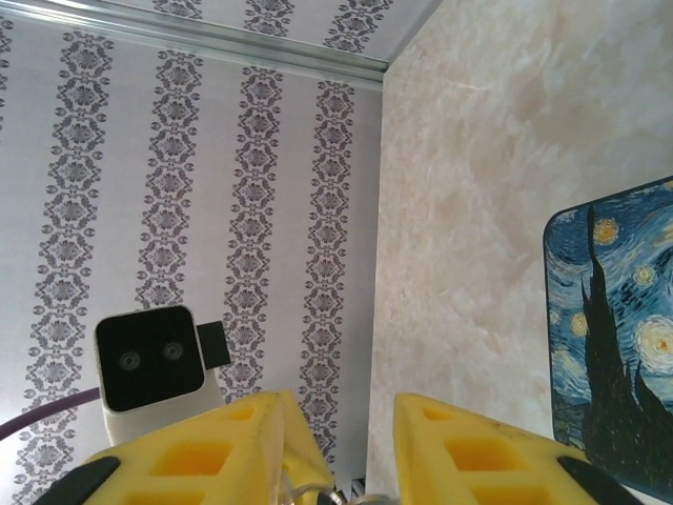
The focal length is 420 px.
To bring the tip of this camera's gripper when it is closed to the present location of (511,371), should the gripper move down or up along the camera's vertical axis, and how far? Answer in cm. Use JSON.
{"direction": "down", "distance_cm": 6.4}

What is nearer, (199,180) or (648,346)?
(648,346)

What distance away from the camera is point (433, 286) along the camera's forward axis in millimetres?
497

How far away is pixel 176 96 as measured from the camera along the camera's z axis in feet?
2.190

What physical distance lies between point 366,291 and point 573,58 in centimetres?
49.2

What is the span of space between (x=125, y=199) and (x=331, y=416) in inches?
19.21

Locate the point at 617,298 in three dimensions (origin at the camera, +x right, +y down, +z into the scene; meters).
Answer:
(0.127, 0.019, 0.185)

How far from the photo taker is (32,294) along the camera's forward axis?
0.596 m

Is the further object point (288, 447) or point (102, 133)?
point (102, 133)

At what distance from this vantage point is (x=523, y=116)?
1.195 feet

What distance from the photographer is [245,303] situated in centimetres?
68.2

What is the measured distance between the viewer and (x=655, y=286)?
16.9 centimetres

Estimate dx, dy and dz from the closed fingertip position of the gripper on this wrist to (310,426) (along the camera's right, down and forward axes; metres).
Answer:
(-0.045, 0.253, 0.608)

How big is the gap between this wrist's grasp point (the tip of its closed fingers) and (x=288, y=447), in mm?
27

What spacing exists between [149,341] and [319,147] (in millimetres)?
596

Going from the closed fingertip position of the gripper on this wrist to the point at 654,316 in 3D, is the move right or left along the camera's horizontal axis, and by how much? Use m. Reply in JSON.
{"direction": "right", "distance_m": 0.131}

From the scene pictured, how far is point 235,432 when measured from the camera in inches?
2.85

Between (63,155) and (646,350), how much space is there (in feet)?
2.387

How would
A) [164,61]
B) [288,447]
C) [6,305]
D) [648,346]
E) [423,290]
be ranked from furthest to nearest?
[164,61], [6,305], [423,290], [648,346], [288,447]

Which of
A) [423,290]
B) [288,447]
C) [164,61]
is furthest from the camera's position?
[164,61]

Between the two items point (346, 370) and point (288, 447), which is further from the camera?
point (346, 370)

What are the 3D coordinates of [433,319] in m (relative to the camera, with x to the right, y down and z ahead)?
(0.115, 0.074, 0.491)

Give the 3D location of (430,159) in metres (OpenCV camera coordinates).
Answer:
(0.119, -0.124, 0.525)

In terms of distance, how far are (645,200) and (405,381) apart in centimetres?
42.1

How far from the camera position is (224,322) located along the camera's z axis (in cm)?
67.1

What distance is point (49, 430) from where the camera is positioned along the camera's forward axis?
1.942 ft

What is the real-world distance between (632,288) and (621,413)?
55 millimetres
